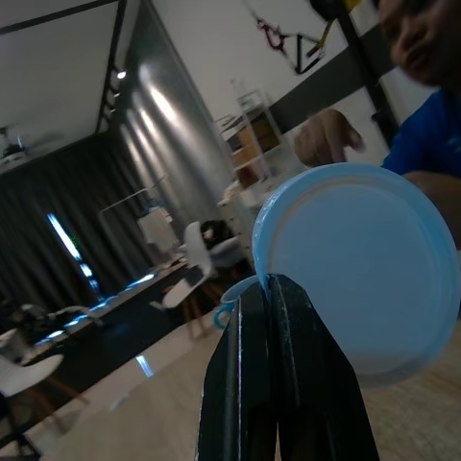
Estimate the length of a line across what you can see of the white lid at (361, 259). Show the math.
True size ~ 7.5 cm
Endpoints: (286, 184), (445, 343)
Apparent size = sqrt((445 - 286)**2 + (343 - 184)**2) = 225 px
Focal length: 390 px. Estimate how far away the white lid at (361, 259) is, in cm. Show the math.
Distance from the camera = focal length * true size / apparent size = 390 * 7.5 / 225 = 13.0 cm
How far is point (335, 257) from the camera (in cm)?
13.2
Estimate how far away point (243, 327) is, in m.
0.081
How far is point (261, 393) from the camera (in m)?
0.066
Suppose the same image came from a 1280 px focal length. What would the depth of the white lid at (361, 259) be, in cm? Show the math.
Distance from the camera = focal length * true size / apparent size = 1280 * 7.5 / 225 = 42.7 cm
